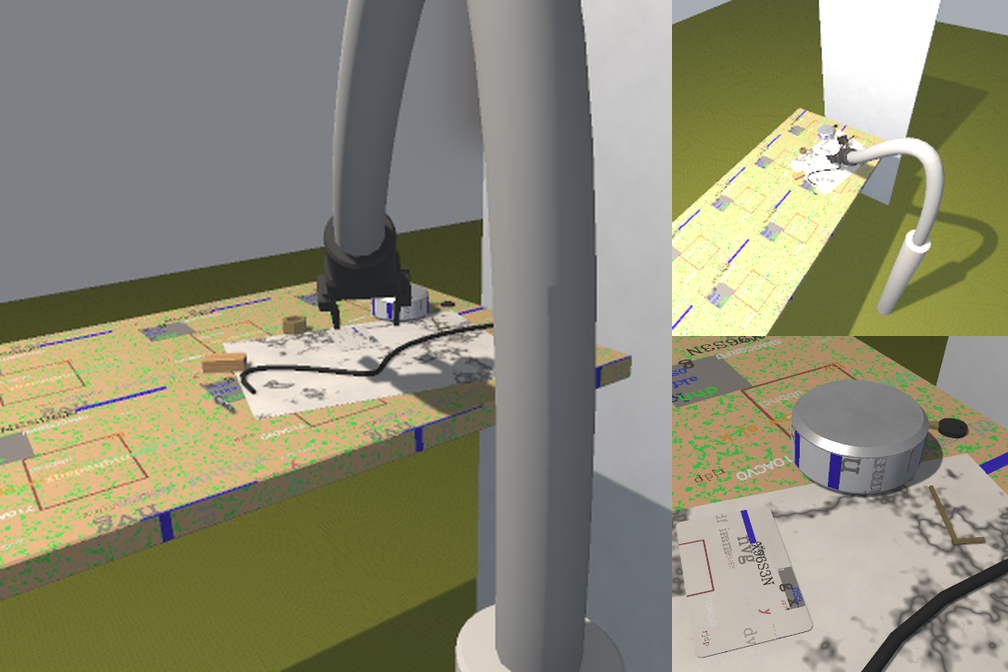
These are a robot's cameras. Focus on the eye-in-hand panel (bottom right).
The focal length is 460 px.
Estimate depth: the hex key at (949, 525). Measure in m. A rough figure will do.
Around 0.26 m.
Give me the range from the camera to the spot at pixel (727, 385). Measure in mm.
Depth: 366 mm.
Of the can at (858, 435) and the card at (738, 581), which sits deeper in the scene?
That's the can.
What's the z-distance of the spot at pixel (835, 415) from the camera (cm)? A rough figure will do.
It's about 28 cm away.
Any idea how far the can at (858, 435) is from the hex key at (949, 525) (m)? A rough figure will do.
Around 0.07 m.
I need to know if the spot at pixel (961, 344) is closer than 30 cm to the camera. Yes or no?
no
